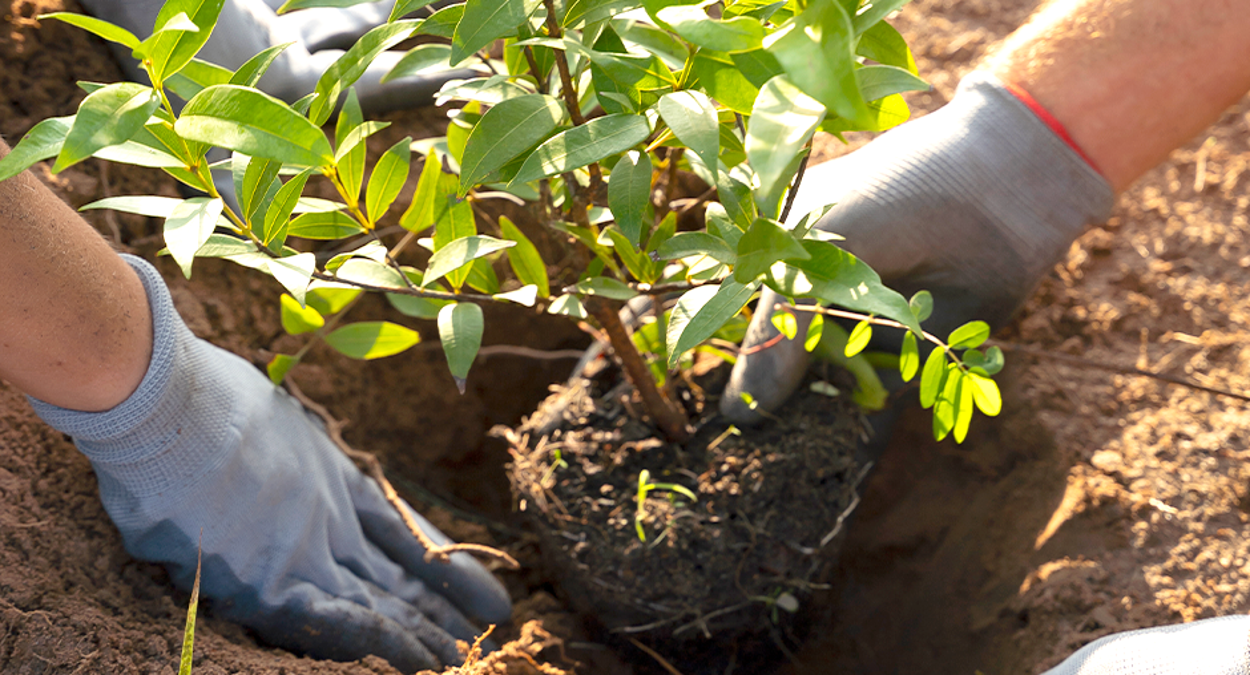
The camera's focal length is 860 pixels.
**Question:** Range to the glove cuff at (157, 409)?
(1) 22 centimetres (2) 34 centimetres
**Answer:** (2)

**Question:** I'm wondering how far the plant stem at (638, 372) is from the gardening glove at (939, 222).
(1) 11 centimetres (2) 16 centimetres
**Answer:** (2)

**Question:** I need the actual distance from the small twig at (390, 489) to pixel (855, 201), not the on-screen one.
(1) 27 centimetres (2) 46 centimetres
**Answer:** (1)

